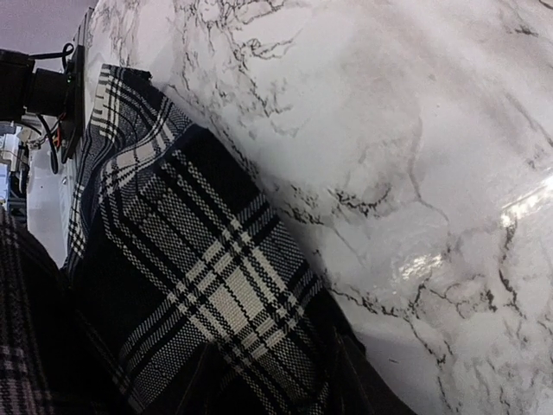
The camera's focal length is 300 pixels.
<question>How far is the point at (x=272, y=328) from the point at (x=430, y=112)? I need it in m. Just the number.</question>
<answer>0.086</answer>
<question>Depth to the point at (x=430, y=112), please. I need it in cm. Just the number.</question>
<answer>8.1</answer>
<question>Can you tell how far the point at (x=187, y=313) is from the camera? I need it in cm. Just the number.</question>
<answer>9.7</answer>
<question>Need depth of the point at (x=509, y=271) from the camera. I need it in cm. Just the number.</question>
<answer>6.4</answer>
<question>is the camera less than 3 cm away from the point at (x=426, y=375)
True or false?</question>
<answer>False</answer>
